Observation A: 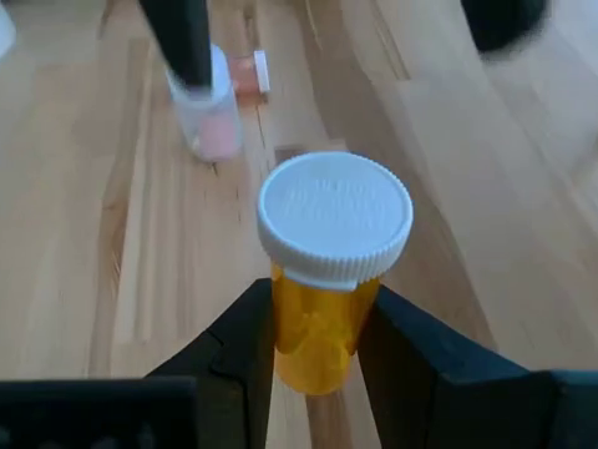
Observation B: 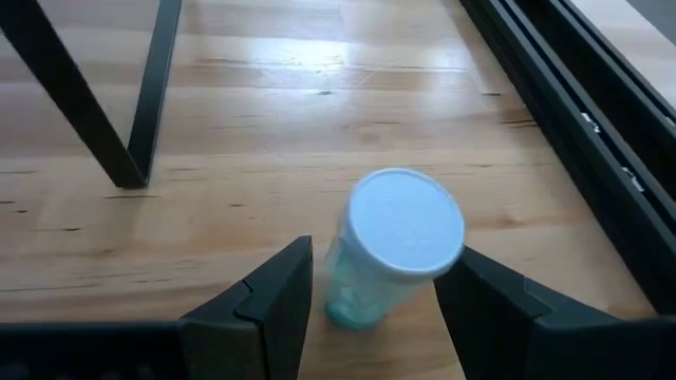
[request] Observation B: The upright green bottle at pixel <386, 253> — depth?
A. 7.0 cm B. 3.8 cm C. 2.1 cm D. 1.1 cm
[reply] A.
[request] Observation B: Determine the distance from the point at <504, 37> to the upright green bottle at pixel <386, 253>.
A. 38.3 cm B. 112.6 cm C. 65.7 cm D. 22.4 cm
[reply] D.
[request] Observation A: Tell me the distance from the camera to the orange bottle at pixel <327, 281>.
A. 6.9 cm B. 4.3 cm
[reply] A.
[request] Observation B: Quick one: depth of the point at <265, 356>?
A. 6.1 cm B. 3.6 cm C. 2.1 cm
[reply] A.
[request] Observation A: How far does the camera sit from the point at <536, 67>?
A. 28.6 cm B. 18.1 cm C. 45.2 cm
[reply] A.
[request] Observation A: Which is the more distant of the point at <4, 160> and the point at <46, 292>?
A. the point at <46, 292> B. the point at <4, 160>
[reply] B.
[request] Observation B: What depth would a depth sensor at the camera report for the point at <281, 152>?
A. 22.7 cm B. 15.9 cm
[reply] B.
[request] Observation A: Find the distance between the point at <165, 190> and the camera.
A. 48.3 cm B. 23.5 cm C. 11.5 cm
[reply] B.
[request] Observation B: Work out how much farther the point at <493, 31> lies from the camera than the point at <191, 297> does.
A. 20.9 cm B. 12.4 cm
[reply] B.
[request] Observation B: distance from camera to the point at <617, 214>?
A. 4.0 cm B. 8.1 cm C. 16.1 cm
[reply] C.
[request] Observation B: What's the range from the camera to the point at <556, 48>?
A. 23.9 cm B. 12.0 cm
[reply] A.
